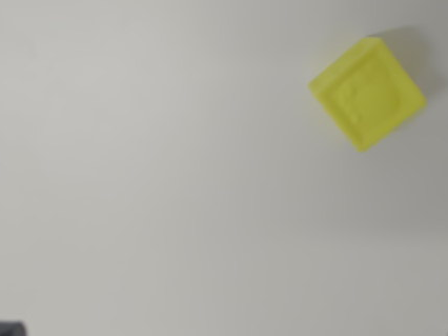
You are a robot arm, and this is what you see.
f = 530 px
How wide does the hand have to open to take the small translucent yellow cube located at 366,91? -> 5.3 cm
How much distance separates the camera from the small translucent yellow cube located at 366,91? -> 35.7 cm
